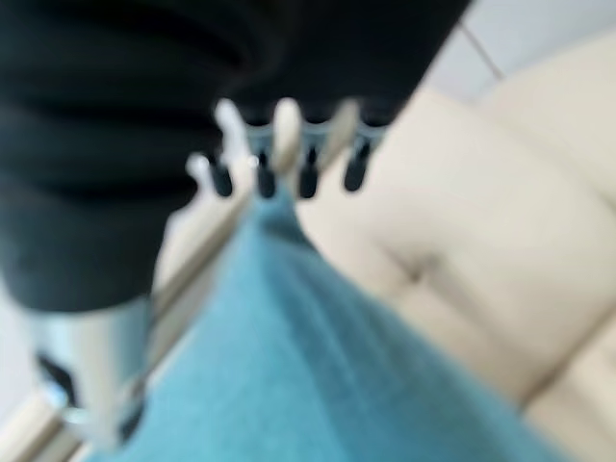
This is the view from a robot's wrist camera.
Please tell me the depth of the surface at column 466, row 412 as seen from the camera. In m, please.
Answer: 0.109 m.
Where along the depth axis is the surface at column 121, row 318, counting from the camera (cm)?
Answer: The surface at column 121, row 318 sits about 6.9 cm away.
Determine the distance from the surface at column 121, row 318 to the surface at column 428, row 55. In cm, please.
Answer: approx 9.2 cm
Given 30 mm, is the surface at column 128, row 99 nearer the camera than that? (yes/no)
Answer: no
